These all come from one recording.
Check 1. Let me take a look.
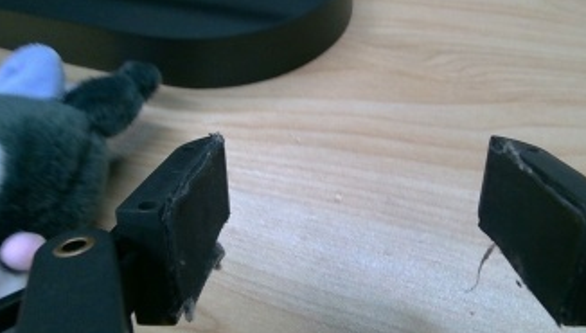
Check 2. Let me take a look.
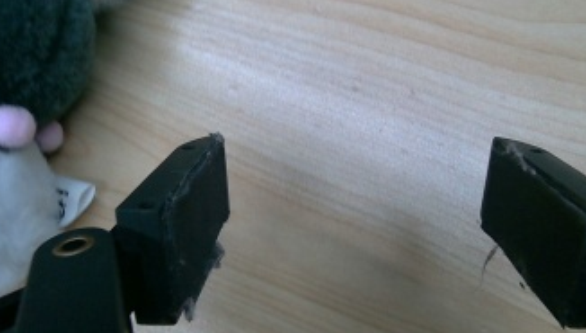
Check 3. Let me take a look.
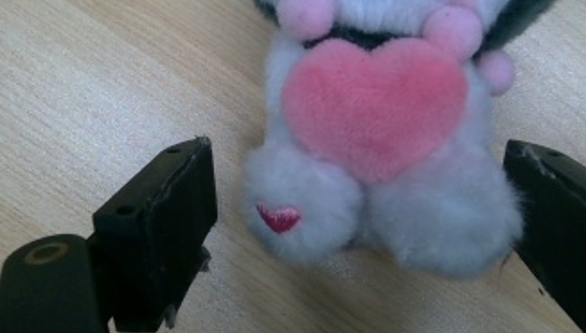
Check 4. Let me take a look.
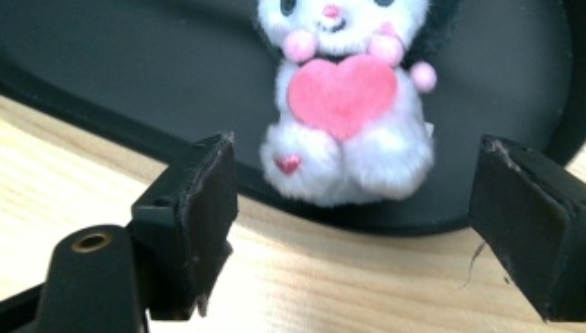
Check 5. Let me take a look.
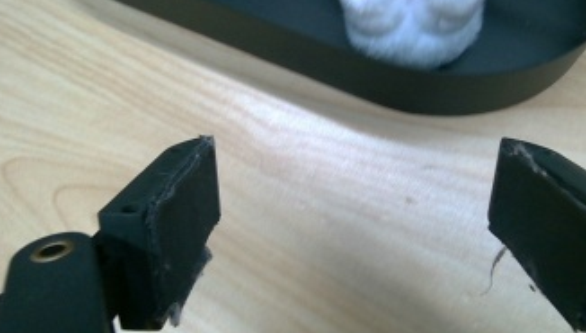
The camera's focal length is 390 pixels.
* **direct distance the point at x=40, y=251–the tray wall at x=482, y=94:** 14.1 cm.
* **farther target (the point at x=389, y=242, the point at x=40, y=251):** The point at x=389, y=242.
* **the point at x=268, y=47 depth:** 16.7 cm.
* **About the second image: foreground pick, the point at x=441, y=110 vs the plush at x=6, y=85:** The plush at x=6, y=85.
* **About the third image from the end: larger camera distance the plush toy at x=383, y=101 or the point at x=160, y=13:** The point at x=160, y=13.
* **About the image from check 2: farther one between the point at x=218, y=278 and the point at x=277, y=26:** The point at x=277, y=26.
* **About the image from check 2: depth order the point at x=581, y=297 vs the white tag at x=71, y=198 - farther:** The white tag at x=71, y=198.
